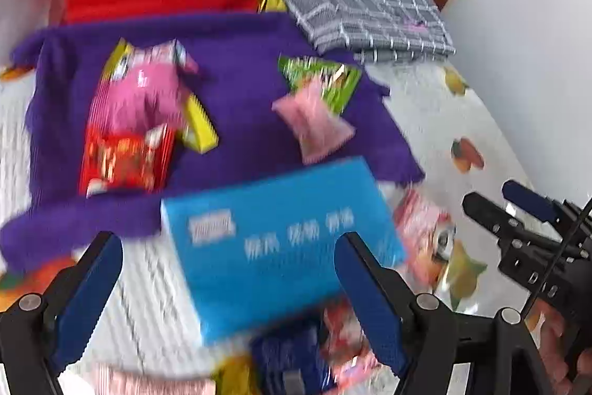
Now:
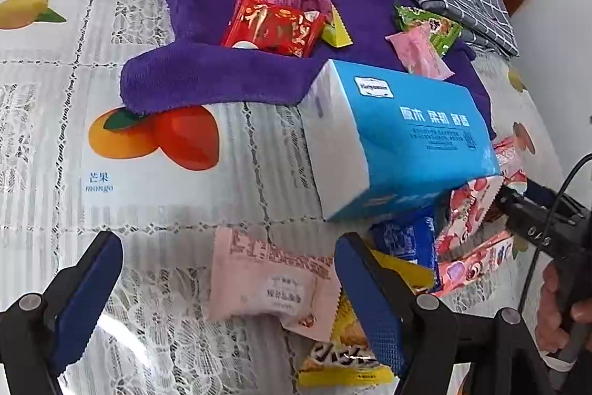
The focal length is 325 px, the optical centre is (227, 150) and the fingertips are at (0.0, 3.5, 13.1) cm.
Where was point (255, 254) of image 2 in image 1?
[127, 390]
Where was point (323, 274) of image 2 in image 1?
out of view
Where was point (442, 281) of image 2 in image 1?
[338, 381]
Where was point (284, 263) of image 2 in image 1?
out of view
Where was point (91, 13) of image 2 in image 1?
out of view
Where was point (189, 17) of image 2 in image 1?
[40, 176]
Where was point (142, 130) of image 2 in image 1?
[27, 286]
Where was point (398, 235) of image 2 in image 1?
[277, 349]
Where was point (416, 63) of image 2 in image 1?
[307, 132]
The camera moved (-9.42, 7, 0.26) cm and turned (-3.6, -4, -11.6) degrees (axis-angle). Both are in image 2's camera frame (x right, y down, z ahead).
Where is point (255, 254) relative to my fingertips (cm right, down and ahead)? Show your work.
Same point in image 1: (127, 390)
Lens distortion: too large to triangulate
Estimated depth ≈ 16.6 cm
Right of the camera ≈ 1.5 cm
Down from the camera ≈ 5.6 cm
Offset = (right, down, depth) − fingertips = (1.5, 5.6, 16.6) − (0.0, 3.5, 13.1) = (1.5, 2.1, 3.5) cm
Would closing now pinch that exact spot? no
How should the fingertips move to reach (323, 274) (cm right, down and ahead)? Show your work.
Same point in image 1: out of view, so can't triangulate
Estimated depth ≈ 16.9 cm
Right of the camera ≈ 5.5 cm
Down from the camera ≈ 7.1 cm
Offset = (right, down, depth) − fingertips = (5.5, 7.1, 16.9) − (0.0, 3.5, 13.1) = (5.5, 3.6, 3.8) cm
Would closing now pinch that exact spot? no
